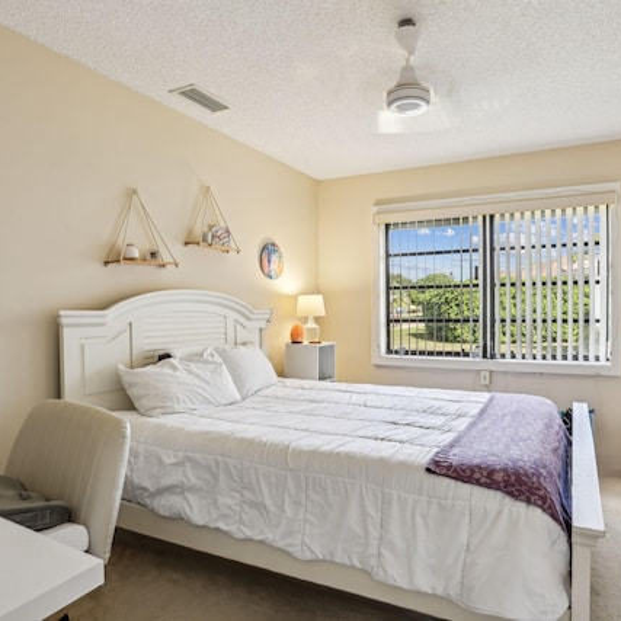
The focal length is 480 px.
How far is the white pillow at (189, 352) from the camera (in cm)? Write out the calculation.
Endpoints: (168, 351), (210, 347)
True size: about 26.6 cm
Size in pixels = sqrt((210 - 168)^2 + (351 - 347)^2) = 42 px
Depth = focal length * true size / size in pixels = 480 * 26.6 / 42 = 304.0 cm
